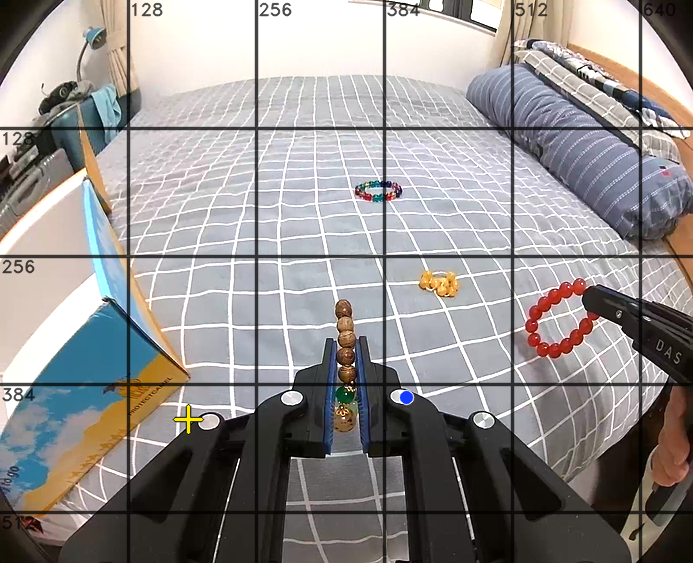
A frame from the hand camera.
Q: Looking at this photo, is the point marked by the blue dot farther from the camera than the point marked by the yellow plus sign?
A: No.
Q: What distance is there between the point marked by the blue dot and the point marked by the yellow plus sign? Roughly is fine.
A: 18 cm.
